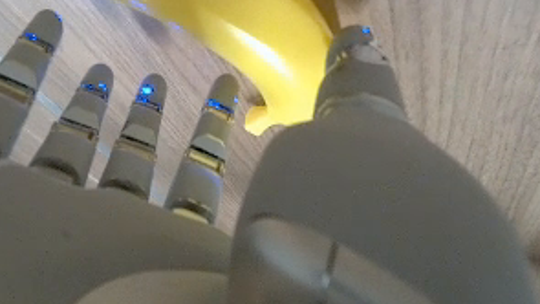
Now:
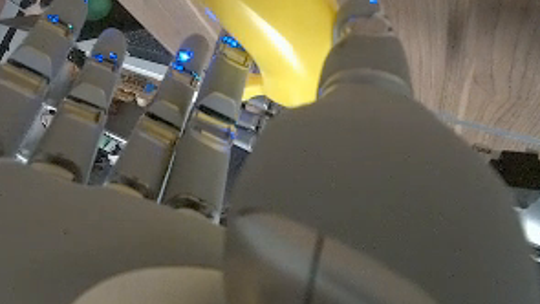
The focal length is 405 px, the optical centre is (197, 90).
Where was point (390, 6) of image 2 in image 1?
hidden
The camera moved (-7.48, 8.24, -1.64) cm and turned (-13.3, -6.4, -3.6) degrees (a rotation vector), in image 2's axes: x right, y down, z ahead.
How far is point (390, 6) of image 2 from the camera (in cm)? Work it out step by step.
In image 1: hidden, so can't triangulate
Depth by eye ≈ 38.6 cm
